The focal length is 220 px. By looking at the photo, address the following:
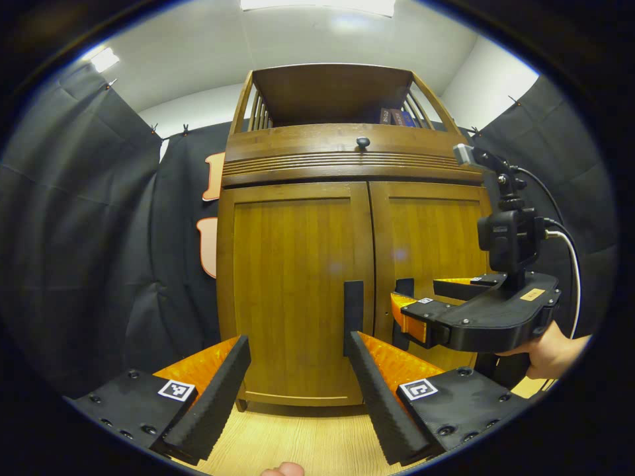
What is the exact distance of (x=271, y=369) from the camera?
1.118 feet

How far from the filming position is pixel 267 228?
1.207 ft

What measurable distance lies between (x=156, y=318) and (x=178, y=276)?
28.7cm

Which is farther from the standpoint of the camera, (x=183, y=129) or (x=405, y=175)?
(x=183, y=129)

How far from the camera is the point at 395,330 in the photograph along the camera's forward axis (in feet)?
1.092

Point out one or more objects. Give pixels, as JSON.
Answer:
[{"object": "pale wooden worktop", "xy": [299, 439]}]

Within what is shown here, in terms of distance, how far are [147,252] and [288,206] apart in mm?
934

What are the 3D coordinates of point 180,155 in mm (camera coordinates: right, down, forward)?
(-801, -572, 975)

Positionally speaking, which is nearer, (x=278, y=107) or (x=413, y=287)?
(x=413, y=287)

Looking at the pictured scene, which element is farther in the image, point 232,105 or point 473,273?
point 232,105

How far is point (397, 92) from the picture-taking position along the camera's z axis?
61.4 centimetres

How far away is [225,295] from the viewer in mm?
351

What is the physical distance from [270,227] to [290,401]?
0.441 meters

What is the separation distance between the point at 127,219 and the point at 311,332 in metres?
1.036

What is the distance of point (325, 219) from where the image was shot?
1.208 ft

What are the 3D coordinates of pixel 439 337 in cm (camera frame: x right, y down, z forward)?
(9.8, 8.7, 12.9)

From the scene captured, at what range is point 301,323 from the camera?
348 mm

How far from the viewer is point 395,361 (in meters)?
0.095
